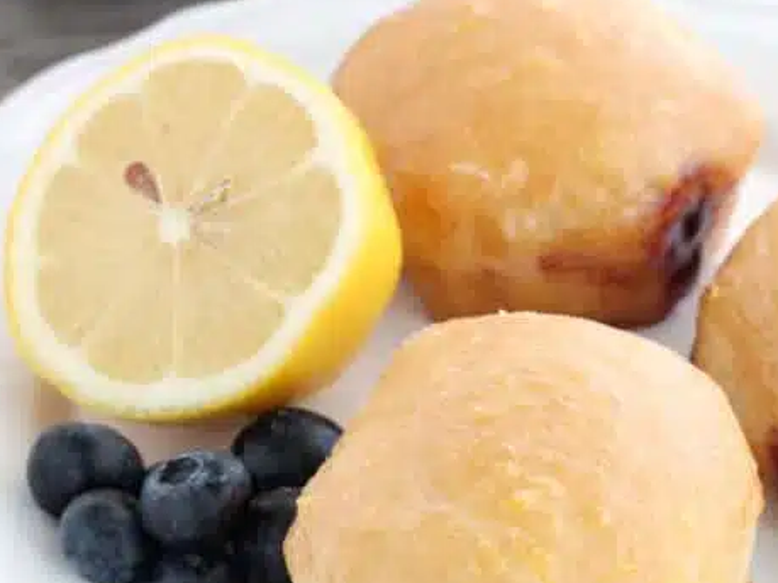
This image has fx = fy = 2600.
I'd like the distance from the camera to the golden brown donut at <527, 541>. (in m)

Approximately 0.34 metres.

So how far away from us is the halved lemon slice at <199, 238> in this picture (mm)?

390 millimetres or so.

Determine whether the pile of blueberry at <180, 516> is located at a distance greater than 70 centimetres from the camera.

No

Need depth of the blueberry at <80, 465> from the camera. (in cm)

About 37 centimetres.

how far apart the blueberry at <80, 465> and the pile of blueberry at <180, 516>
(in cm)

Approximately 2 centimetres.

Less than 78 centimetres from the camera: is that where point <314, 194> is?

Yes

